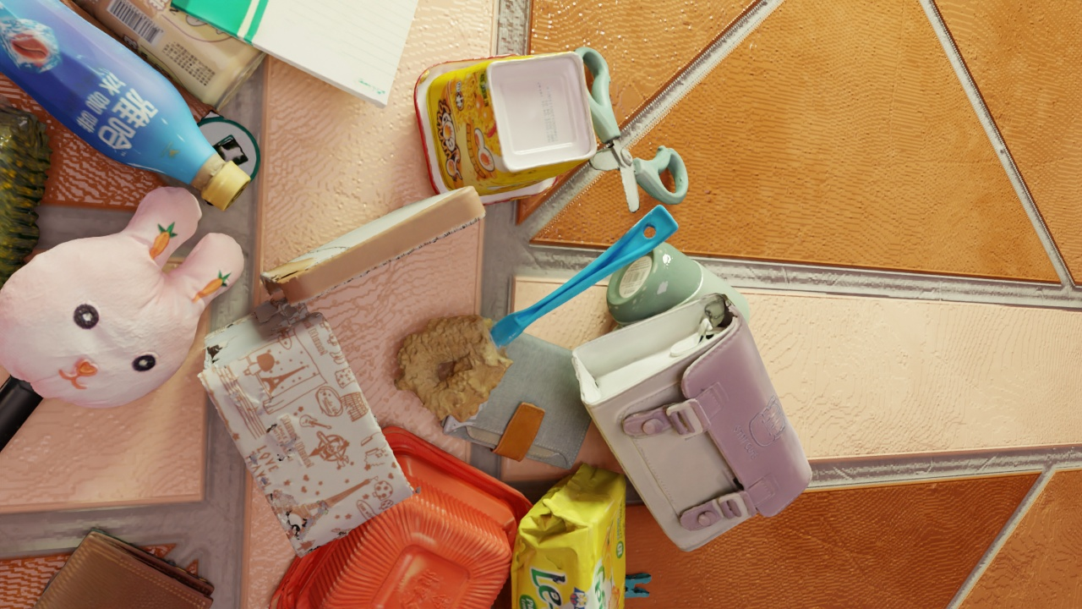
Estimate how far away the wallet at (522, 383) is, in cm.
66.2
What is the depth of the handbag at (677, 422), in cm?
65.6
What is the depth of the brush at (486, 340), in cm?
60.9
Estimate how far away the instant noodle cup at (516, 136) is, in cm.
59.0
